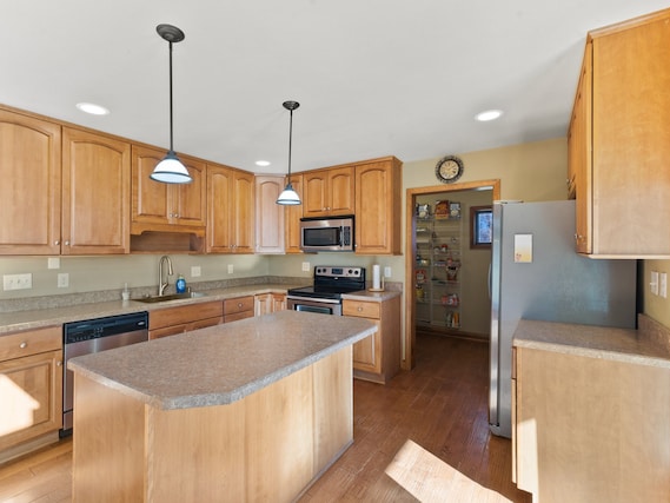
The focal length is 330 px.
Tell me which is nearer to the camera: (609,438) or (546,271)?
(609,438)

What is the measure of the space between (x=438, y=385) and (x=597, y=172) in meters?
2.49

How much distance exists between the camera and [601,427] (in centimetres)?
163

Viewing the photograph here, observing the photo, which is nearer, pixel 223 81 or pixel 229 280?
pixel 223 81

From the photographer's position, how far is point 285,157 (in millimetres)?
3501

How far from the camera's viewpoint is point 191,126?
2.57 metres

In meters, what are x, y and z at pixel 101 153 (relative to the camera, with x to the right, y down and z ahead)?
(-1.95, -0.82, 2.63)

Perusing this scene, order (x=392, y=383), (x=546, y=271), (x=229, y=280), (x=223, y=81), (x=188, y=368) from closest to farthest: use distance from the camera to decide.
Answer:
(x=188, y=368), (x=223, y=81), (x=546, y=271), (x=392, y=383), (x=229, y=280)

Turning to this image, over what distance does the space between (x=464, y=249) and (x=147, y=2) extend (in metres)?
5.00

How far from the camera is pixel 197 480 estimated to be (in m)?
1.24

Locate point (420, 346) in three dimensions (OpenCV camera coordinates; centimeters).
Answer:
(123, 137, 476)

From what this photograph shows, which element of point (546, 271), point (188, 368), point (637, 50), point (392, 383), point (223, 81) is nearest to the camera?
point (188, 368)

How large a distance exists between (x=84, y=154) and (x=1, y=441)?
80.7 inches

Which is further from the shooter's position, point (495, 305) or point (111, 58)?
point (495, 305)

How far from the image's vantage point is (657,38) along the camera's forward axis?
149cm

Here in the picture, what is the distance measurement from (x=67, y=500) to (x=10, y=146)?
2.27m

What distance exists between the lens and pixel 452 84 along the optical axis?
1977mm

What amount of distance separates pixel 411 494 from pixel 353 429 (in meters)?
0.70

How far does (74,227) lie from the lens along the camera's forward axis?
2474 mm

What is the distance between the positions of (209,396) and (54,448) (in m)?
2.09

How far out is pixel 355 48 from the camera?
1623 millimetres

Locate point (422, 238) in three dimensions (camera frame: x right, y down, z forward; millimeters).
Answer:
(1472, -223, 5638)

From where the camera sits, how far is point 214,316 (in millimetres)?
3322
